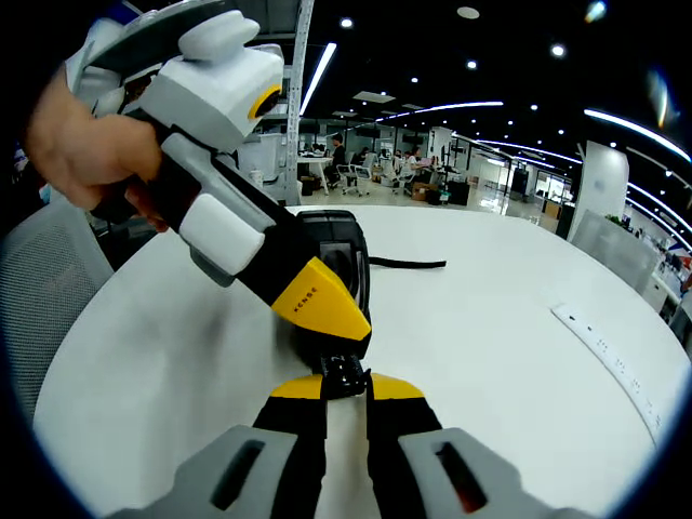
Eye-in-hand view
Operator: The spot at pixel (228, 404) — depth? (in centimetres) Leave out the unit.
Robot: 10.3
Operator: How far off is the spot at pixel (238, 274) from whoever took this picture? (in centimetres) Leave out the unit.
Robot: 9.1
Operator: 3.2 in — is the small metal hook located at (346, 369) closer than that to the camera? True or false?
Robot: false
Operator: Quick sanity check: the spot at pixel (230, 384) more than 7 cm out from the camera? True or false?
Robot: true
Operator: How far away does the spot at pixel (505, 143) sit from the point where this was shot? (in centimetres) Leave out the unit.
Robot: 467.8
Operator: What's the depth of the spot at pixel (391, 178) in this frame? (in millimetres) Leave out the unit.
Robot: 4992
